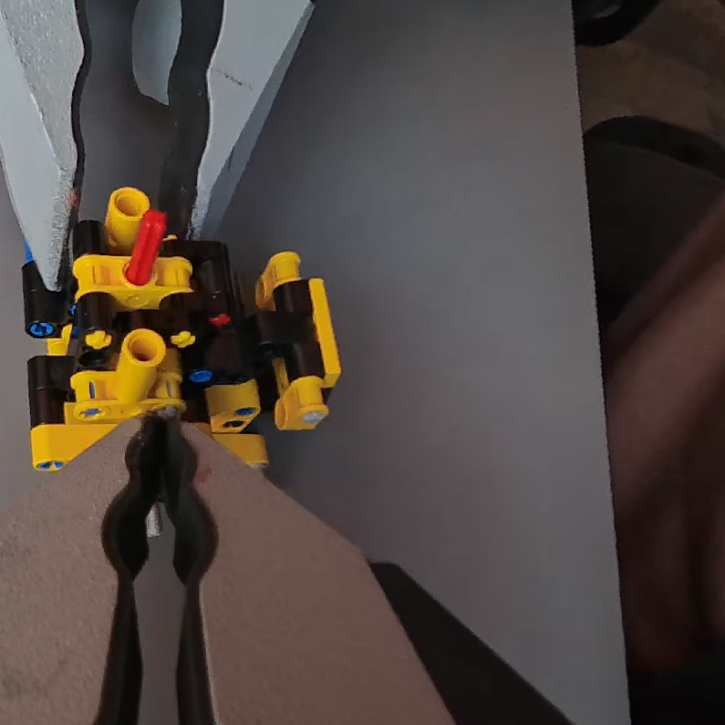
How far into the scene is the point at x=473, y=214, counting from the camera, in meters? No need to be exact. Answer in a sentence.
=> The point at x=473, y=214 has a depth from the camera of 0.28 m.
Does the point at x=71, y=99 or the point at x=548, y=564 sit farther from the camera? Answer in a sentence.
=> Of the point at x=71, y=99 and the point at x=548, y=564, the more distant from the viewpoint is the point at x=548, y=564.
Has the point at x=641, y=677 got more than 0.2 m of space between it and the camera?
=> Yes.
Is the point at x=51, y=295 in front of the point at x=450, y=326, as seen from the camera?
=> Yes.
Determine whether the point at x=414, y=123 is positioned at a distance of less than 0.7 m from the camera.
=> Yes.
